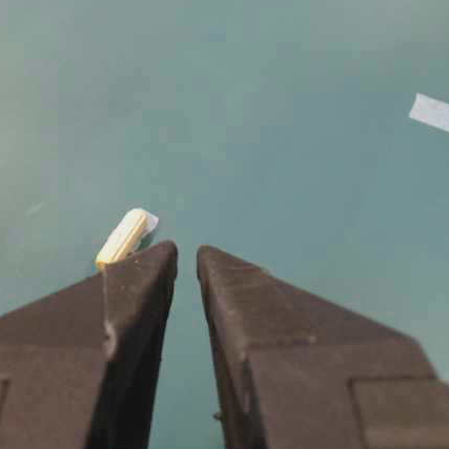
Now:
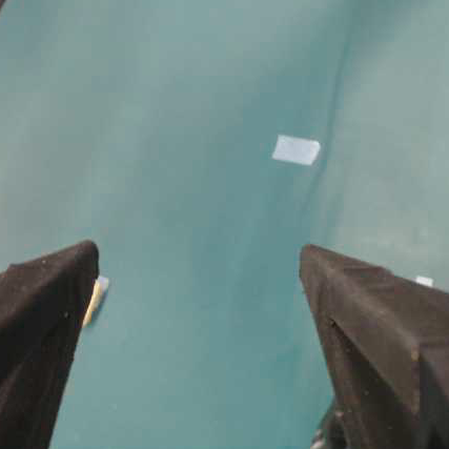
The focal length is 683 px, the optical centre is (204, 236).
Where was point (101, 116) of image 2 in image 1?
[173, 28]
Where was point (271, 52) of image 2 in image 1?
[402, 10]
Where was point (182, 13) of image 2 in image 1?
out of view
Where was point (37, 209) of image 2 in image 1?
[62, 113]
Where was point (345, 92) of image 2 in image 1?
out of view
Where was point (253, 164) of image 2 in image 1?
[379, 122]
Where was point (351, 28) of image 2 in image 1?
out of view
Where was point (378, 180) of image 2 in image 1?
out of view
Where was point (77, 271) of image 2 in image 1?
on the gripper
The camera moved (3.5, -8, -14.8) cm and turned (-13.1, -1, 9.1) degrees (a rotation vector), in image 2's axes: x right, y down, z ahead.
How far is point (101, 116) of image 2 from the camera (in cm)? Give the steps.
In image 1: (173, 28)
Lens distortion: small
Corrected for the turn = (173, 28) rotated by (13.1, 1, -9.1) degrees = (133, -150)
Parallax in y = -150 - 116 = -266 px
Pixels from centre = -150 - 236 = -386 px
Depth = (focal length · move down - pixels from centre · move ahead) / parallax = (683 · (-8) - (-386) · (-14.8)) / (-266) = (-5464 - 5712.8) / (-266) = -11176.8 / (-266) = 42.0 cm
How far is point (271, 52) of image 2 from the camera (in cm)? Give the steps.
In image 1: (402, 10)
Lens distortion: small
Corrected for the turn = (402, 10) rotated by (13.1, 1, -9.1) degrees = (383, -217)
Parallax in y = -217 - 52 = -269 px
Pixels from centre = -217 - 236 = -453 px
Depth = (focal length · move down - pixels from centre · move ahead) / parallax = (683 · (-8) - (-453) · (-14.8)) / (-269) = (-5464 - 6704.4) / (-269) = -12168.4 / (-269) = 45.2 cm
